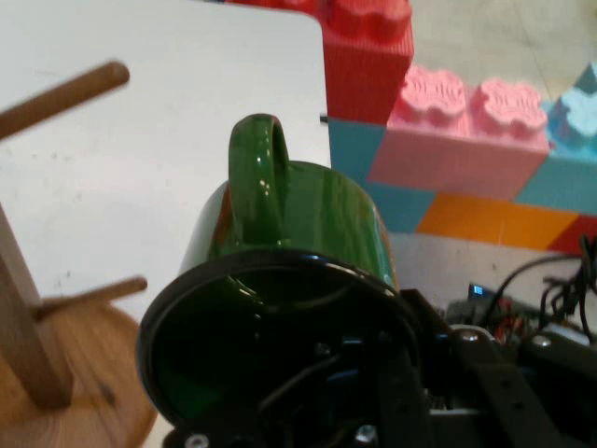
1. How far does the surface at 6,85 sit from the surface at 430,129? No need to be exact. Use a full sentence.
The direct distance between the surface at 430,129 and the surface at 6,85 works out to 64cm.
2. How far does the surface at 439,297 sit from the surface at 388,75? No need to be exact. Use a full sentence.
The direct distance between the surface at 388,75 and the surface at 439,297 works out to 49cm.
3. How far does the surface at 545,51 sit from the surface at 22,127? No need to be exact. Use a full sentence.
The direct distance between the surface at 22,127 and the surface at 545,51 works out to 183cm.
4. Checking: how far is the surface at 22,127 from my camera right now? No need to be exact. Use a full sentence.
The camera is separated from the surface at 22,127 by 19cm.
